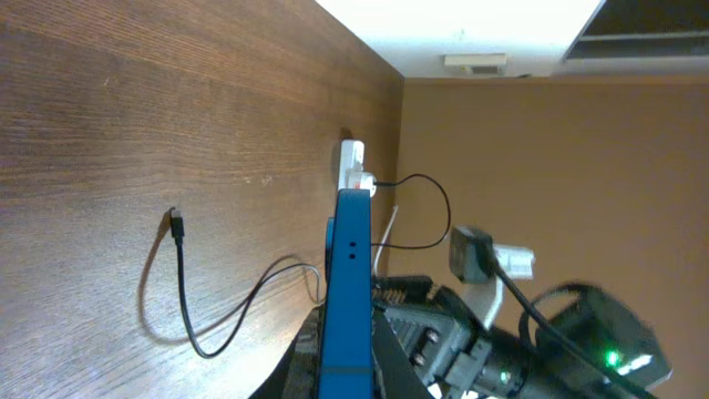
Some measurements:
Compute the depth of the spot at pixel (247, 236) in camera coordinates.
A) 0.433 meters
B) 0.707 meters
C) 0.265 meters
A) 0.433 meters

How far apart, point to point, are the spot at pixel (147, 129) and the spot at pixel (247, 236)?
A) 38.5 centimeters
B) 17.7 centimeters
B) 17.7 centimeters

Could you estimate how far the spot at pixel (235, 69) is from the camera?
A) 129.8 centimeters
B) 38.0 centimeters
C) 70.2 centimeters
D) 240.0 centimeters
B) 38.0 centimeters

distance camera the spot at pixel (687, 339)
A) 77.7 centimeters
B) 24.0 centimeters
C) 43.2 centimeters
A) 77.7 centimeters

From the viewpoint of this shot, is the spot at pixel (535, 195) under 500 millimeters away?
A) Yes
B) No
B) No

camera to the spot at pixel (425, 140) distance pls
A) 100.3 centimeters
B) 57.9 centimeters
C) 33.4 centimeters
A) 100.3 centimeters

